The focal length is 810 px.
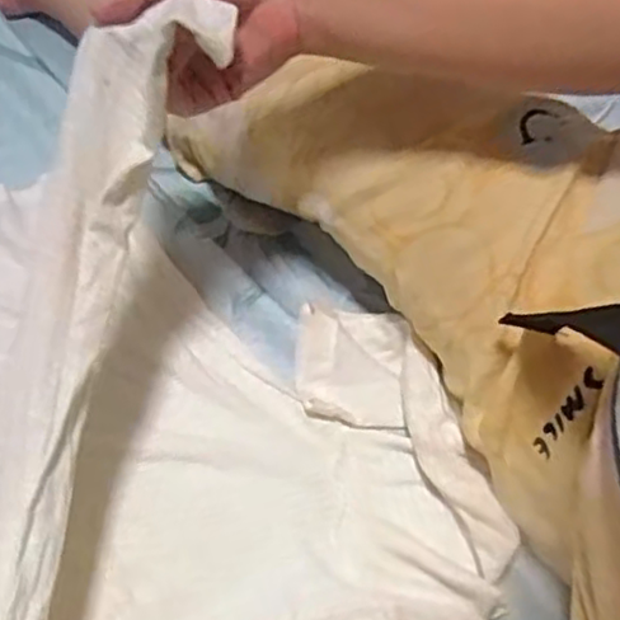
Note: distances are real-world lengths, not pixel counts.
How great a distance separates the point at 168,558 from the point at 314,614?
0.09 m

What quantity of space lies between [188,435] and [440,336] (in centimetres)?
17.4

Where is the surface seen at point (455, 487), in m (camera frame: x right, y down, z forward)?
(0.087, 0.110, 0.506)

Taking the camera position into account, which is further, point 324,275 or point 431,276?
point 324,275

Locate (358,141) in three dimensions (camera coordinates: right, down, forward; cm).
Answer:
(2.8, -10.3, 51.2)

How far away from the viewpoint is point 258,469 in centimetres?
52.2

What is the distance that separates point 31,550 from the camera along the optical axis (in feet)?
1.27

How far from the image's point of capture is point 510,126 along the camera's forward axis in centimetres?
50.6

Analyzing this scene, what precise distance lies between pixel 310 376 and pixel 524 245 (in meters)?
0.16

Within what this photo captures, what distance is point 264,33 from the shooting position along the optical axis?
42.8 centimetres

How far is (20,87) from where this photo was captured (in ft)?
2.10

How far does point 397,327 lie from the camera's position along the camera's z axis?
57.0cm

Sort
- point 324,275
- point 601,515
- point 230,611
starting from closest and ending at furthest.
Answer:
point 601,515
point 230,611
point 324,275

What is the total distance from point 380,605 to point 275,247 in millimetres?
275

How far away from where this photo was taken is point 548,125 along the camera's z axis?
1.667 feet

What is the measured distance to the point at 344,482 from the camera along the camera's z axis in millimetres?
523

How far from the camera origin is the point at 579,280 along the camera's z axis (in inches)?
18.15

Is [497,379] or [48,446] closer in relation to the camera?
[48,446]

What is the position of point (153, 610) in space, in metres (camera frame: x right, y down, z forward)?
(-0.094, 0.179, 0.463)

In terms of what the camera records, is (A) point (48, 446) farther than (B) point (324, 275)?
No

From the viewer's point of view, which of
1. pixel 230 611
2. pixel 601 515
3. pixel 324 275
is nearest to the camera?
pixel 601 515

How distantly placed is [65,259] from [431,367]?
257 millimetres

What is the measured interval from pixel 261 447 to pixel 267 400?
3.5 centimetres
